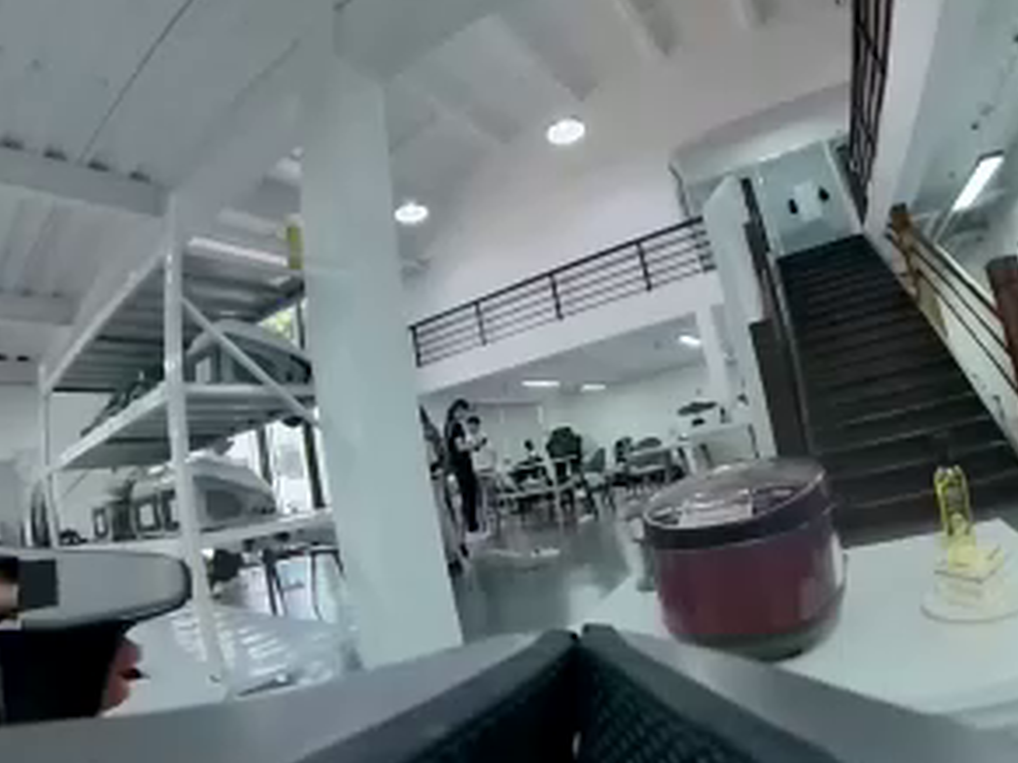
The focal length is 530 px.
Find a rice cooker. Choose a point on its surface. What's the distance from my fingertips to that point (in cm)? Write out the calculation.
Where the fingertips would meet: pixel (548, 625), depth ≈ 10.7 cm
Rice cooker: pixel (743, 558), depth ≈ 58.4 cm
Ahead = object depth - fingertip depth = 58.4 - 10.7 = 47.7 cm
Right of the fingertips ≈ 19.6 cm
Down from the fingertips ≈ 15.9 cm
Total distance = sqrt(ahead^2 + right^2 + down^2) = sqrt(47.7^2 + 19.6^2 + 15.9^2) = 54.0 cm
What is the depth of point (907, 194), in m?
4.185
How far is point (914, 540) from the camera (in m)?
0.931
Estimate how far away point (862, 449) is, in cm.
319.2
